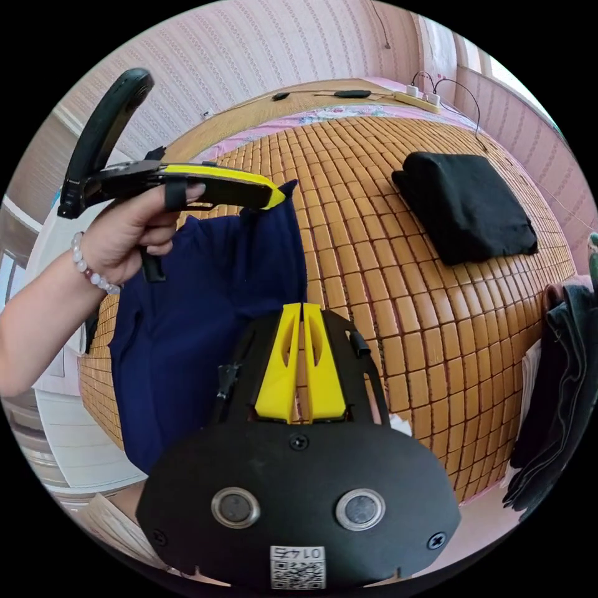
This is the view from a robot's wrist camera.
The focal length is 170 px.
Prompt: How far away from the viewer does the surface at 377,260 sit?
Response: 18.8 cm.

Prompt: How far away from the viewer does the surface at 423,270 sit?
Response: 16.9 cm.

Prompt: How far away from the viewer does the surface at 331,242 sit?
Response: 20.9 cm.

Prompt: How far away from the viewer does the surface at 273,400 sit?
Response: 6.1 cm.

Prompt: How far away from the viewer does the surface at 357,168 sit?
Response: 23.1 cm.

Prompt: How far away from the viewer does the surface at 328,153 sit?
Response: 25.9 cm.

